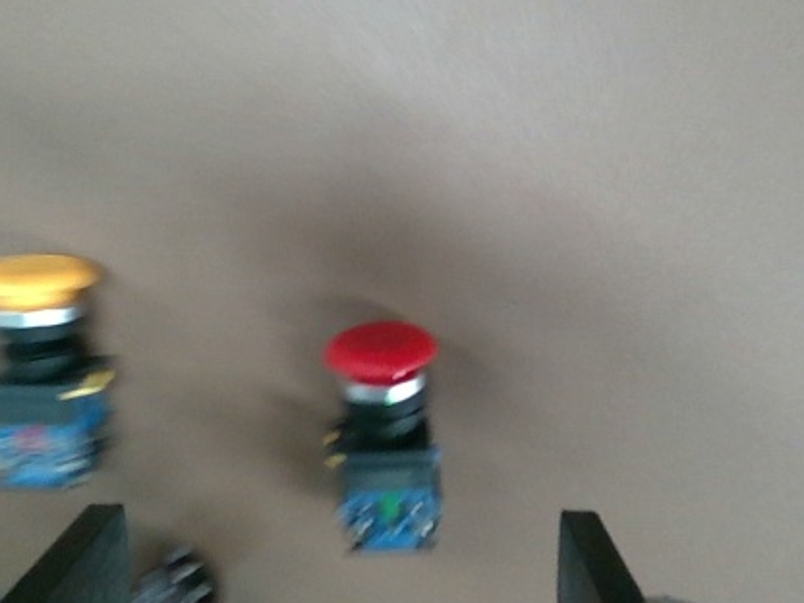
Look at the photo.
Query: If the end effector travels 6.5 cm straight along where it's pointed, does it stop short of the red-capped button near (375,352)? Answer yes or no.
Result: Yes.
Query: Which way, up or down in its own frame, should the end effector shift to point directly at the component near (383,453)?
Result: Down.
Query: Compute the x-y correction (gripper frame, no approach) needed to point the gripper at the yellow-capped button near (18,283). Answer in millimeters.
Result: 115 mm to the left, then 41 mm up.
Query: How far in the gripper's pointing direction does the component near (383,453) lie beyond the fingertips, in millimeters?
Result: 98 mm.
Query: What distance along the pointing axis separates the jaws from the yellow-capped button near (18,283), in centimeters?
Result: 9.0 cm.
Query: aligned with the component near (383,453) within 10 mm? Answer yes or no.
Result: No.
